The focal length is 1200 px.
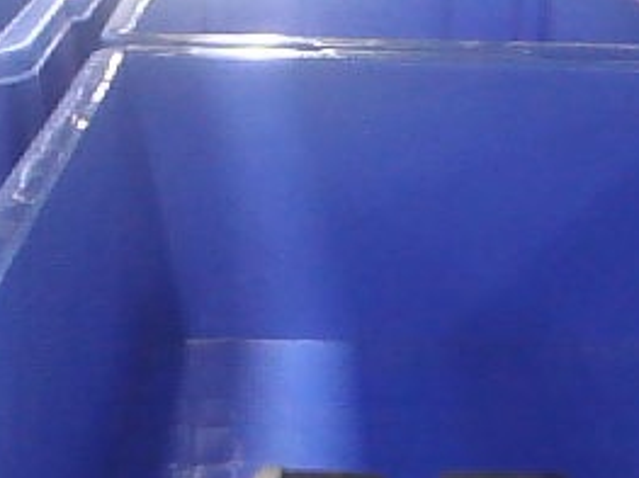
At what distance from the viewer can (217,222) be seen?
2.194ft

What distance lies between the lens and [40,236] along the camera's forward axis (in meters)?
0.441

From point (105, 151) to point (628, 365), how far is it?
1.028 feet

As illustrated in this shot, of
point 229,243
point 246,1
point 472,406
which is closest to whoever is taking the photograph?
point 472,406

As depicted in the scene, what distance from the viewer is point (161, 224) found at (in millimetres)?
669

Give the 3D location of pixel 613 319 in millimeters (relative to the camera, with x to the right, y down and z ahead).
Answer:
(170, 47, 685)

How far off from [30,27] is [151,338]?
6.82 inches

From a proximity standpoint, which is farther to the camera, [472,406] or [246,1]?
[246,1]

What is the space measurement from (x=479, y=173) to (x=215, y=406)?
7.57 inches

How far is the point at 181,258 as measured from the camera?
2.219ft

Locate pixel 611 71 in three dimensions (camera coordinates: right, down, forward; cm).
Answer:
(15.6, -9.0, 63.7)

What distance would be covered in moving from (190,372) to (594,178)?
0.247 metres

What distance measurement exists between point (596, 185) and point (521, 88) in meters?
0.071

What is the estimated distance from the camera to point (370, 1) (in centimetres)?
108.4

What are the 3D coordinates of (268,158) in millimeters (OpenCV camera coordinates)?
(-28, -44, 656)

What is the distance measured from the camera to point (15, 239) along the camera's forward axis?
0.419m

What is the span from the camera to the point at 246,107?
25.47 inches

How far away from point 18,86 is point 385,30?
57.4cm

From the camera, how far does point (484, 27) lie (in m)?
1.086

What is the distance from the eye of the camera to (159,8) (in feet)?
2.614

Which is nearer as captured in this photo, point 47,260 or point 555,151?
point 47,260

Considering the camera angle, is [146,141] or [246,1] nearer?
[146,141]

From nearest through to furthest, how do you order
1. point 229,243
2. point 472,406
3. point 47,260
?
point 47,260, point 472,406, point 229,243
